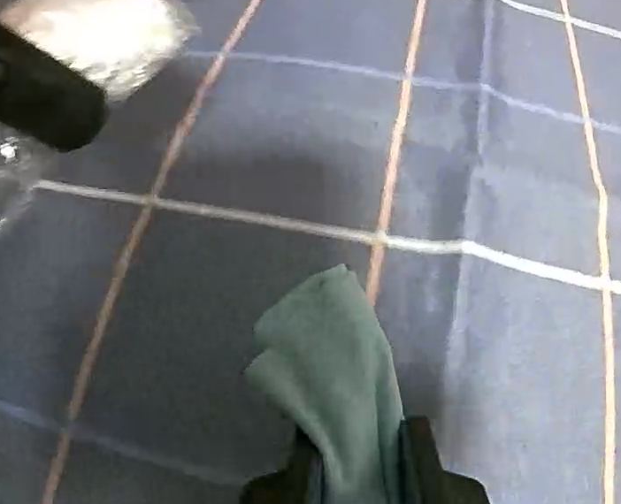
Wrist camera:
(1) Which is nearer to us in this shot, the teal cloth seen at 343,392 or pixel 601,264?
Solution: teal cloth seen at 343,392
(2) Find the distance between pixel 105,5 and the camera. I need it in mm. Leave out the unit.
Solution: 122
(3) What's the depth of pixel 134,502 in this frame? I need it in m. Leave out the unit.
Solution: 0.151
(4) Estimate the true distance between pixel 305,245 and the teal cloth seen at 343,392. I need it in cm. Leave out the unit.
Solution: 9.1
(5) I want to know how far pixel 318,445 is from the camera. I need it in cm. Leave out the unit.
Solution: 10.5
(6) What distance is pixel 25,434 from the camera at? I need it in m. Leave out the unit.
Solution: 0.161
